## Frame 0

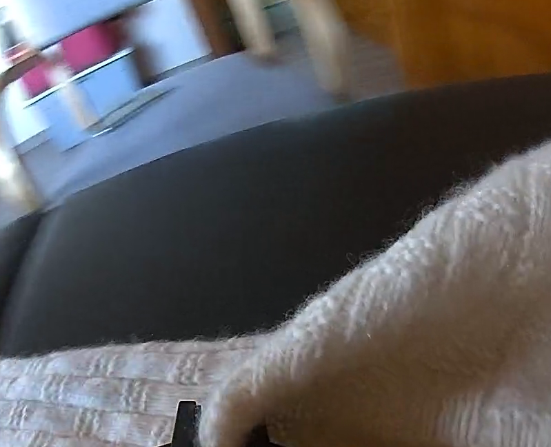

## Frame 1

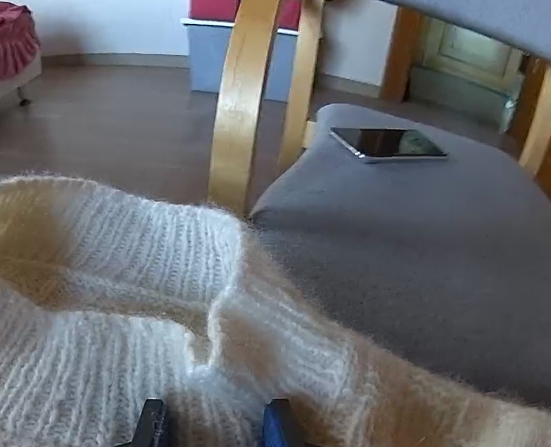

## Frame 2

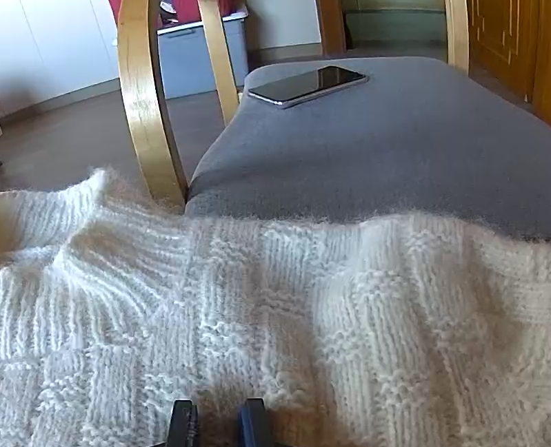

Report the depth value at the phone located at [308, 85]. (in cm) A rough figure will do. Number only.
54
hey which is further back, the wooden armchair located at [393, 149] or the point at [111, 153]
point at [111, 153]
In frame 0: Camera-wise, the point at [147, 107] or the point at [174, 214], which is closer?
point at [174, 214]
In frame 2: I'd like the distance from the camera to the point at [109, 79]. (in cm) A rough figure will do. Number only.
212
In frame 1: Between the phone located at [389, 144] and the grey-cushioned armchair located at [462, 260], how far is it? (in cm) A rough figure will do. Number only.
22
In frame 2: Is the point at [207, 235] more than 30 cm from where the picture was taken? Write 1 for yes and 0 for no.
0
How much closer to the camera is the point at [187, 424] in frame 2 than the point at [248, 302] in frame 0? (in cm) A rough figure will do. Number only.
12
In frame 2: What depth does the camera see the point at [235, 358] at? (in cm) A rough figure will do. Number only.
12
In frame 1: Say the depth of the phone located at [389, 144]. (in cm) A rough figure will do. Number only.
53
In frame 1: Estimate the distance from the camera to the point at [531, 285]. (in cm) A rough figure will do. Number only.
35
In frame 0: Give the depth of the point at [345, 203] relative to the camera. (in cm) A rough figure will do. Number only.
26
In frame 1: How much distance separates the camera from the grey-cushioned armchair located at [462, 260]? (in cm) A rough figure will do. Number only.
36
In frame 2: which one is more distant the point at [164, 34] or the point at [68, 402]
point at [164, 34]
